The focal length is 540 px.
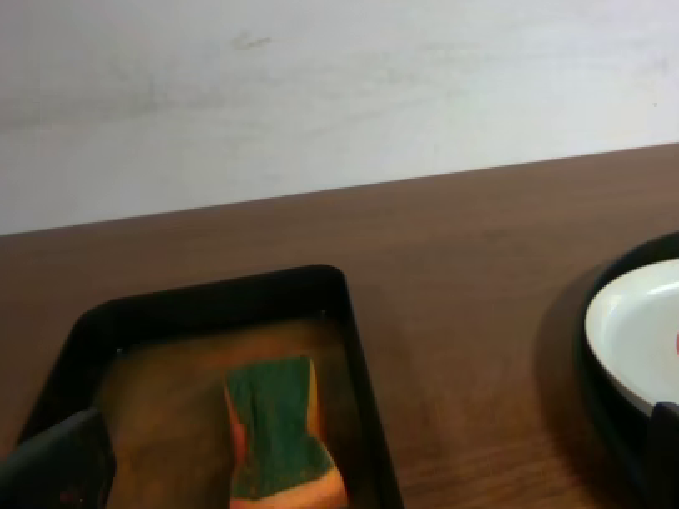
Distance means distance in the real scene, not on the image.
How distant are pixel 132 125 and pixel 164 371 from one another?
11.73 inches

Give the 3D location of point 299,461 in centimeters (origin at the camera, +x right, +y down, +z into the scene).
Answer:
(-1.9, 10.2, 27.1)

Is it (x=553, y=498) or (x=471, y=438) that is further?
(x=471, y=438)

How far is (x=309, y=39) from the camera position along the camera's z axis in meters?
0.540

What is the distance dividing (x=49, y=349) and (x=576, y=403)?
0.378 m

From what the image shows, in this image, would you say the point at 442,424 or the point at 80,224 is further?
the point at 80,224

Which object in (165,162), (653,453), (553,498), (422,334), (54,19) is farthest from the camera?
(165,162)

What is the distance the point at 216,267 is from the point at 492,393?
0.914 feet

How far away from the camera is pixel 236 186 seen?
0.612 metres

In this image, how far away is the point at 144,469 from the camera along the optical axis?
311mm

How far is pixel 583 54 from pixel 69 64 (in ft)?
1.729

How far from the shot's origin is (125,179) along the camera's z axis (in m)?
0.599

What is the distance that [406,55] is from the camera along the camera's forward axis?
0.554 meters

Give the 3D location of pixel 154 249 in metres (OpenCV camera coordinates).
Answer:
(-0.181, -0.005, 0.549)

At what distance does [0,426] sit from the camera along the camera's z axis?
1.183ft

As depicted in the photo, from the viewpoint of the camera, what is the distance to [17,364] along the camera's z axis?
1.364ft

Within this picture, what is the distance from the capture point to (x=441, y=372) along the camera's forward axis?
1.144 feet

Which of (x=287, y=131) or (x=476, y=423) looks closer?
(x=476, y=423)

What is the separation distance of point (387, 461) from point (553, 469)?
0.292 feet

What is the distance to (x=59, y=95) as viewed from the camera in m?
0.550

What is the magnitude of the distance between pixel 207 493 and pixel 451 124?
1.476ft

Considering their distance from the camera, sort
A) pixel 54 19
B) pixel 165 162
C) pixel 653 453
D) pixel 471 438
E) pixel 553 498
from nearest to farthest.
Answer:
pixel 653 453, pixel 553 498, pixel 471 438, pixel 54 19, pixel 165 162

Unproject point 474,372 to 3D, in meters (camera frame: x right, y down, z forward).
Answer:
(0.087, 0.076, 0.344)
